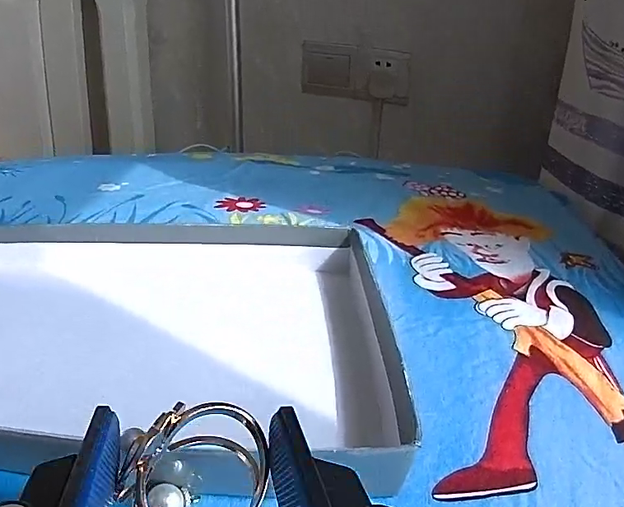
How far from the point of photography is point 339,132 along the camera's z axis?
842 millimetres

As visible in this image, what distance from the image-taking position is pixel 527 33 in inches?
28.46

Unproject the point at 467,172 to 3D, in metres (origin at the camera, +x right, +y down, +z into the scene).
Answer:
(0.179, -0.093, 0.558)

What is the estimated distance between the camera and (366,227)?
398 mm

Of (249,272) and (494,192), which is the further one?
(494,192)

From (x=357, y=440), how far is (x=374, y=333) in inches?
2.25

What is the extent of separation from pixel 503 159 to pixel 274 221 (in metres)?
0.574

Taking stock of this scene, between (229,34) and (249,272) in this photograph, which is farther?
(229,34)

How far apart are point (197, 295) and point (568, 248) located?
1.046ft

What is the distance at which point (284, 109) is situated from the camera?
834 millimetres

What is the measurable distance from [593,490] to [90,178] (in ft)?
1.545

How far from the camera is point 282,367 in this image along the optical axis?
0.241 meters

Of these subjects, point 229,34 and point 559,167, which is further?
point 229,34

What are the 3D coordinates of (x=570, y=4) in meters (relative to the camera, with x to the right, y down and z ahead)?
(0.447, -0.405, 0.686)

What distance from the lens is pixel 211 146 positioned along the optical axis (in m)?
0.877

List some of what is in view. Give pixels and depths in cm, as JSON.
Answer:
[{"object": "grey tray", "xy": [386, 348], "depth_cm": 22.6}, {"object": "pearl", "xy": [170, 500], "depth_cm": 15.9}]

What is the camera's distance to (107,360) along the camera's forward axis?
231mm

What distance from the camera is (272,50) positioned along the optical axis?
79.2 centimetres
